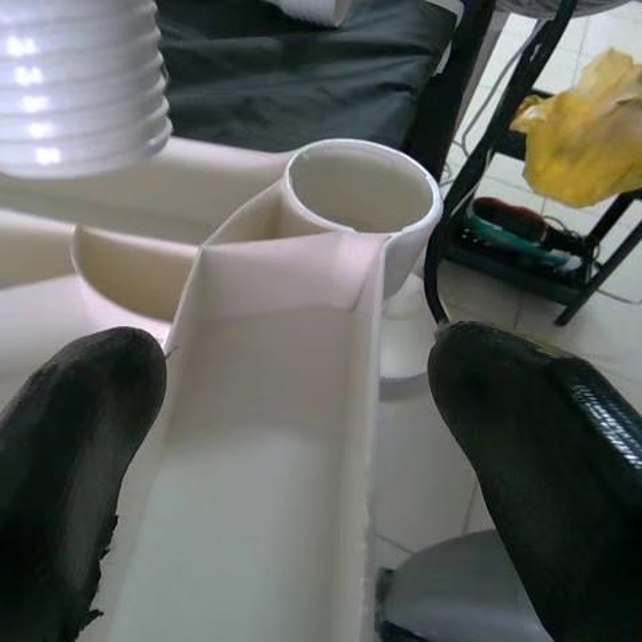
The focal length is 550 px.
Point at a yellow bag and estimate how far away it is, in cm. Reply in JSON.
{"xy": [577, 163], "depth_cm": 76.1}
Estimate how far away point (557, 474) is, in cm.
6.6
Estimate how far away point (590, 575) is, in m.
0.062
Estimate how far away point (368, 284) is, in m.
0.195
